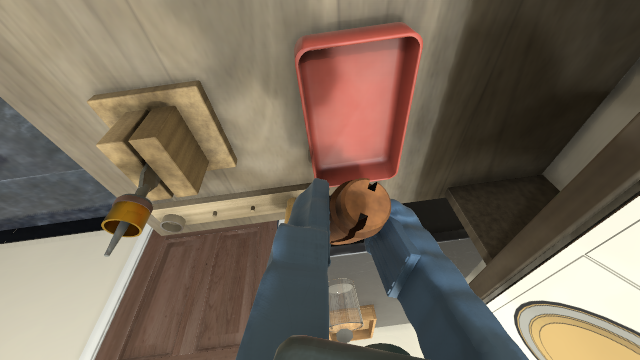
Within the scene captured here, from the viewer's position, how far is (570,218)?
129 mm

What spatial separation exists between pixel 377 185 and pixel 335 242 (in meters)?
0.05

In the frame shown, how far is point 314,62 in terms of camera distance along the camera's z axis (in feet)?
0.70

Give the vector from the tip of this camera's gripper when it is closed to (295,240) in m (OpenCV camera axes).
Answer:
(-0.011, 0.007, -0.065)

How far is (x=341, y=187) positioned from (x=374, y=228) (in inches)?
1.09

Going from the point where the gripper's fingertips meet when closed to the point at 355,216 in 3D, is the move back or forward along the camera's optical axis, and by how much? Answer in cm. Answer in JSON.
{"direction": "back", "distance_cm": 4.4}

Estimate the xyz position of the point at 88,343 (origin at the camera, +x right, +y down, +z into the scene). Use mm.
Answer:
(-1024, 723, 1047)

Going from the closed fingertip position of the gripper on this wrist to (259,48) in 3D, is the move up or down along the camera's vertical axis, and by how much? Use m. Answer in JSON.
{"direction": "up", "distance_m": 0.128}

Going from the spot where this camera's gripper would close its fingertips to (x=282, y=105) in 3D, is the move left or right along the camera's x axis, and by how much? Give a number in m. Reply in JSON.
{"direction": "left", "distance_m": 0.041}

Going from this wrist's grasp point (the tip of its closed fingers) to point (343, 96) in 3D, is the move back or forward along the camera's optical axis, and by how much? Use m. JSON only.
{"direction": "forward", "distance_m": 0.090}

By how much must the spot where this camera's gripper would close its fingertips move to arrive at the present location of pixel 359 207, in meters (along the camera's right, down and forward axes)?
(0.016, -0.002, -0.042)

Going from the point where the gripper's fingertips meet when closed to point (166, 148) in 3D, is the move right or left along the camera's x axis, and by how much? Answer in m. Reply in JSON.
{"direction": "left", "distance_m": 0.130}

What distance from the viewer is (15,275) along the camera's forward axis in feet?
4.38

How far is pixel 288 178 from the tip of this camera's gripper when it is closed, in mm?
179

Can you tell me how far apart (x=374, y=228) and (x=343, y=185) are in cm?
2.8

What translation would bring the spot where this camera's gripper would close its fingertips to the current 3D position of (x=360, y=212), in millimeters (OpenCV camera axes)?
(16, 0, -43)

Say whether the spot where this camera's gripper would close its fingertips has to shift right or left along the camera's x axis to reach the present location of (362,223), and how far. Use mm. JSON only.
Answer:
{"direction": "right", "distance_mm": 18}

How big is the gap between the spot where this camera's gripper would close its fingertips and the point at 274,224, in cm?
129.8

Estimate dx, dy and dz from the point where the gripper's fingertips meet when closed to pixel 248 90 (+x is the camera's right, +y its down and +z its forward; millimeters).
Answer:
(-72, -102, 80)

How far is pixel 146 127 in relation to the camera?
0.641ft
